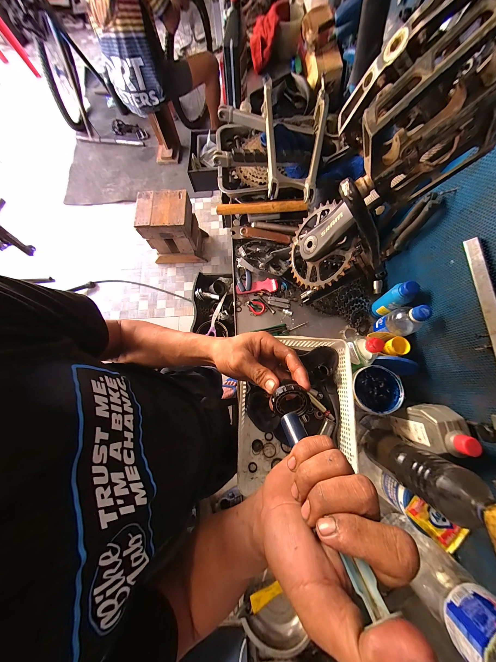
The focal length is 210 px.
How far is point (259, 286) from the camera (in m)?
0.602
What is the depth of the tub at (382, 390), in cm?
48.9
